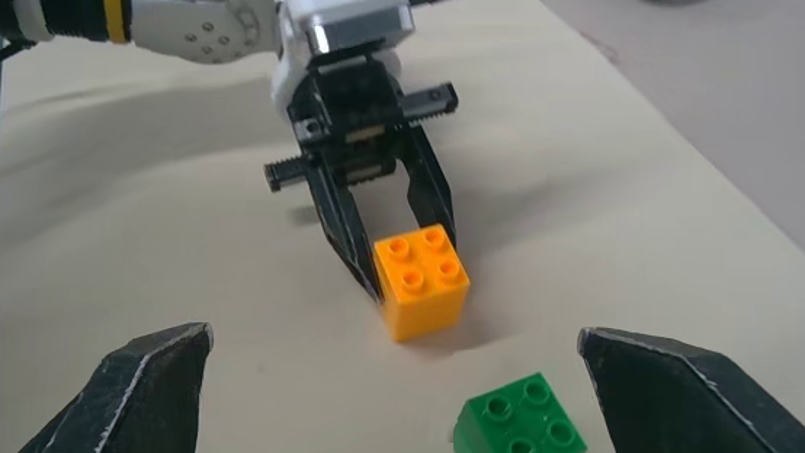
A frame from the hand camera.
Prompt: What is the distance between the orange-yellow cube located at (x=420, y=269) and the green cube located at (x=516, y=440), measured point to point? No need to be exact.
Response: As the crow flies, the orange-yellow cube located at (x=420, y=269) to the green cube located at (x=516, y=440) is 3 inches.

